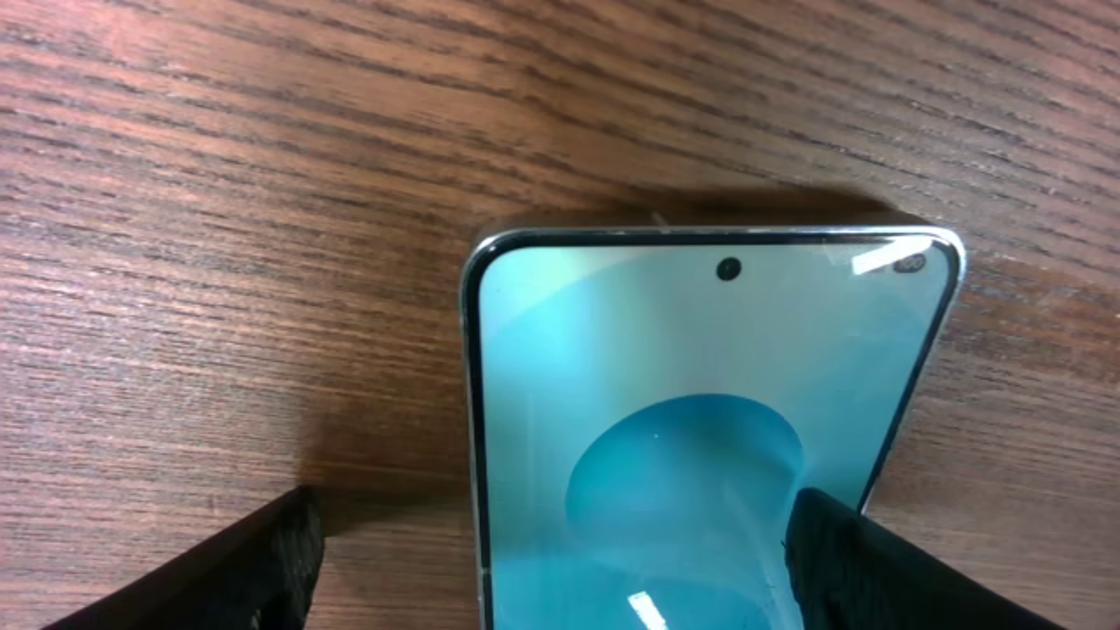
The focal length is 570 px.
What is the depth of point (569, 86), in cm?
7.0
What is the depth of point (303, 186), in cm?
7.1
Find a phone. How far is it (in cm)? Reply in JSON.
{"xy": [697, 356], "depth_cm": 8.6}
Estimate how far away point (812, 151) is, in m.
0.078
